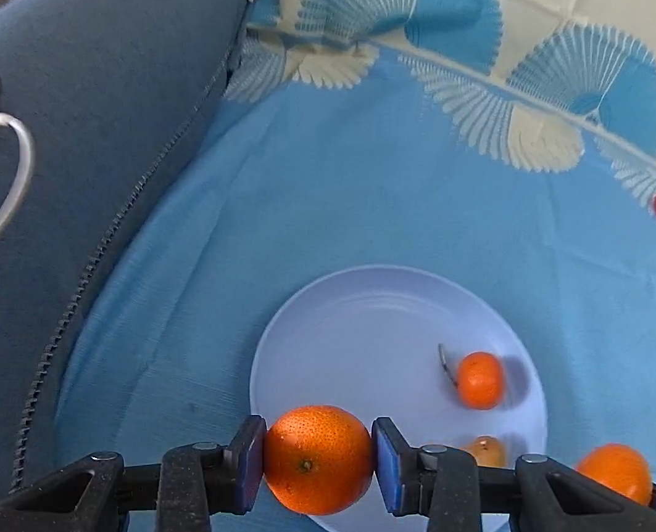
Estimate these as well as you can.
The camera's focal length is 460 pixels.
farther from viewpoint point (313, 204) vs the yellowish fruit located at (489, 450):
point (313, 204)
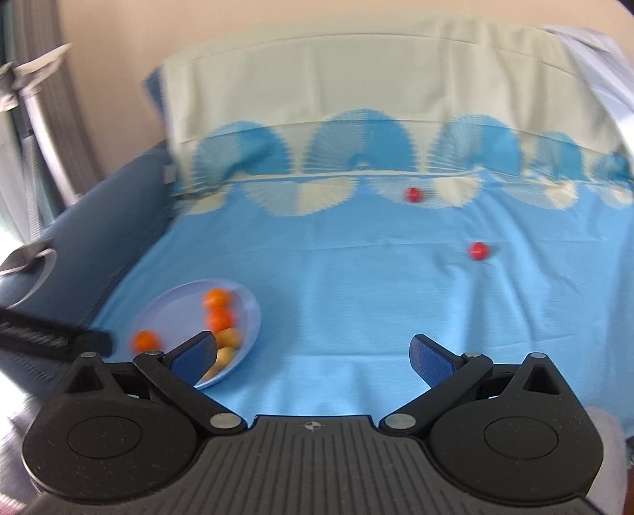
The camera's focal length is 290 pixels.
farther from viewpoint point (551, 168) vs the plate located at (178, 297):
point (551, 168)
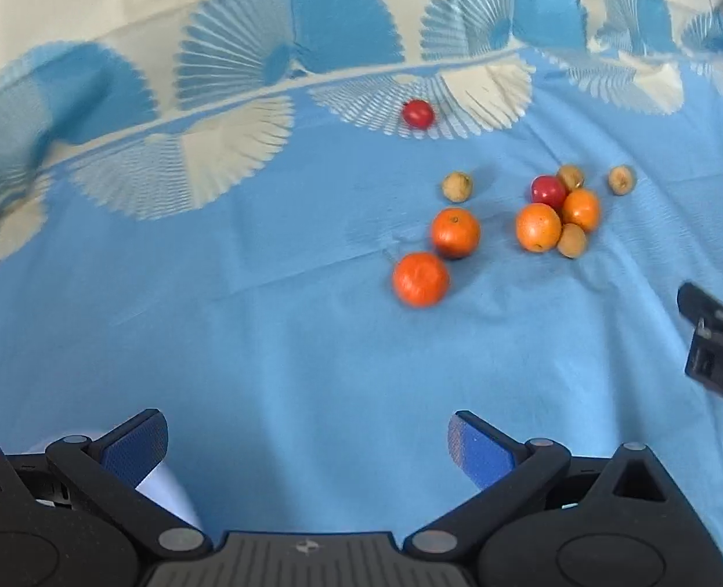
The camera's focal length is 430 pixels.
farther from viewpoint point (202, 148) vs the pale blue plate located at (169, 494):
point (202, 148)
